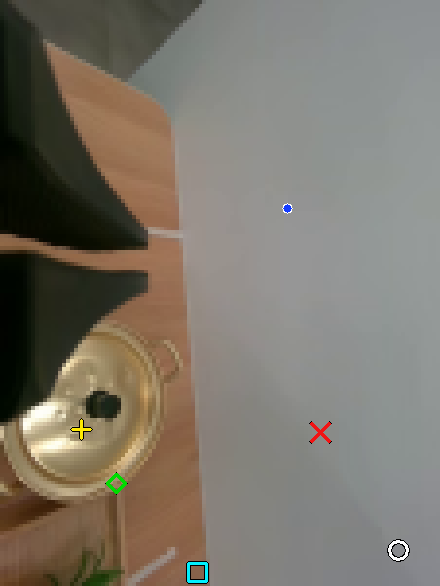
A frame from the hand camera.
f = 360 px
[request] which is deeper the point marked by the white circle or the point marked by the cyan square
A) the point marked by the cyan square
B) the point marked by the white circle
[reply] A) the point marked by the cyan square
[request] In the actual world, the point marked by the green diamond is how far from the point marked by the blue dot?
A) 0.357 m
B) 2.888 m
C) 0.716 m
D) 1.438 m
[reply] A) 0.357 m
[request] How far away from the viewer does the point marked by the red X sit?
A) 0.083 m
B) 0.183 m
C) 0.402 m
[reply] C) 0.402 m
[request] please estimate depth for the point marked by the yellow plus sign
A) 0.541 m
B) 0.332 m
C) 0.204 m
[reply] B) 0.332 m
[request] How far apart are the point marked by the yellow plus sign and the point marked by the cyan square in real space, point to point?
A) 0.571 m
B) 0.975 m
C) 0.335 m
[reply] C) 0.335 m
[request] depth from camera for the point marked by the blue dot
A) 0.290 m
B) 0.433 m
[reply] B) 0.433 m
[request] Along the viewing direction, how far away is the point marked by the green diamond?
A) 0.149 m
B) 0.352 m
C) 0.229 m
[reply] B) 0.352 m
